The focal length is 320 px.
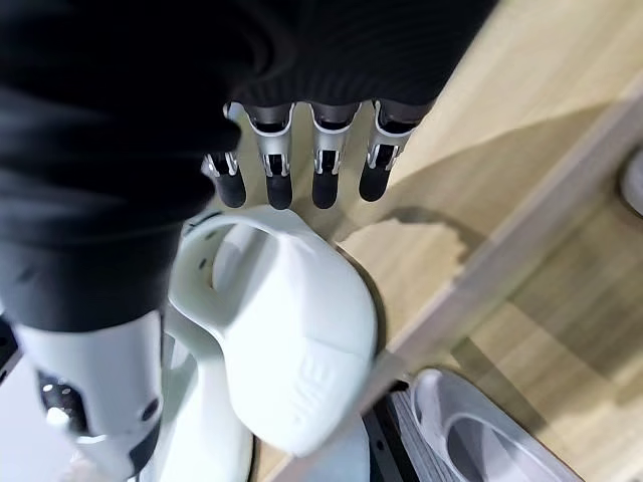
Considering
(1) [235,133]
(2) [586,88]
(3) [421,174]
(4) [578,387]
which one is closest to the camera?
(1) [235,133]

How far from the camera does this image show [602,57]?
10.2 centimetres

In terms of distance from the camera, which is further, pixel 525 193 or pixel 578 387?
pixel 578 387

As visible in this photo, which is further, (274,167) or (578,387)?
(578,387)

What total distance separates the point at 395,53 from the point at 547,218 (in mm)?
96

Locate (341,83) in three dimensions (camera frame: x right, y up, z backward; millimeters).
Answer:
(8, 38, -70)

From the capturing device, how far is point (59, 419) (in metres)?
0.066

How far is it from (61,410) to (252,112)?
0.306ft

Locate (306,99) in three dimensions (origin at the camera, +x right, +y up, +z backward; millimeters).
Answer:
(0, 37, -76)

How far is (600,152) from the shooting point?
0.345 feet

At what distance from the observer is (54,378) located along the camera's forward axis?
0.202 feet

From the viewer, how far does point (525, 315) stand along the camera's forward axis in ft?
1.176

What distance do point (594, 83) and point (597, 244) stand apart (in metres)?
0.298

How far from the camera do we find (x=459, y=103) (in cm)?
13.9

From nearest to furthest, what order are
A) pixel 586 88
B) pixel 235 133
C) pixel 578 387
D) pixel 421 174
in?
pixel 235 133 → pixel 586 88 → pixel 421 174 → pixel 578 387

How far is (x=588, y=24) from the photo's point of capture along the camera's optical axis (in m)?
0.107

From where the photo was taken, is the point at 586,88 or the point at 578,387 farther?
the point at 578,387

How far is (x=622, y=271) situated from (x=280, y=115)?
1.242ft

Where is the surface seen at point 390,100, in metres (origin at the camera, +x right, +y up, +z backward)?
(0.021, 0.040, -0.081)

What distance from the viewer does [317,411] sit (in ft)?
0.419

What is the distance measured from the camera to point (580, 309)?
32.7 cm

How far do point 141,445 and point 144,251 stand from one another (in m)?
0.054

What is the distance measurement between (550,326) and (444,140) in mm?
313
